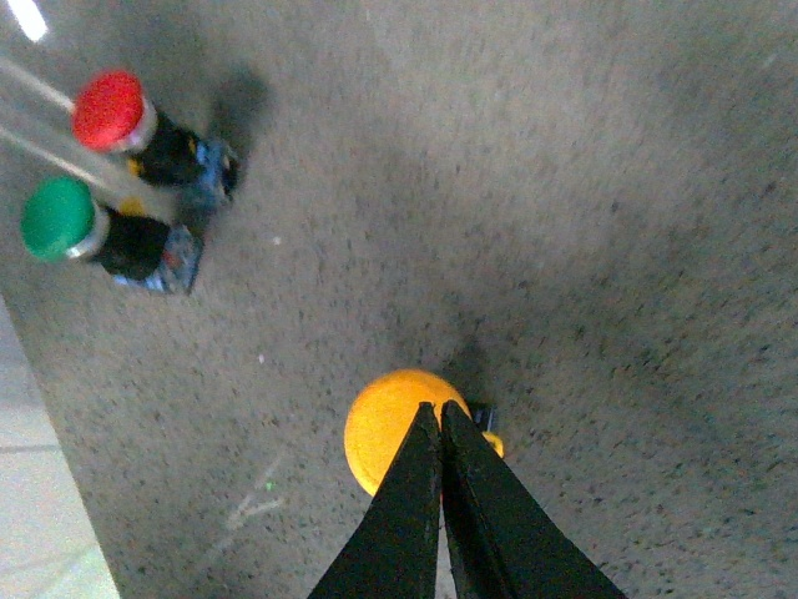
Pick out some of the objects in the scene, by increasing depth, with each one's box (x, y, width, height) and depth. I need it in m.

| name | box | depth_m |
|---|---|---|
| yellow round object | [344, 369, 126, 126] | 0.139 |
| green capped bottle | [21, 177, 181, 116] | 0.217 |
| red capped bottle | [72, 70, 166, 135] | 0.222 |

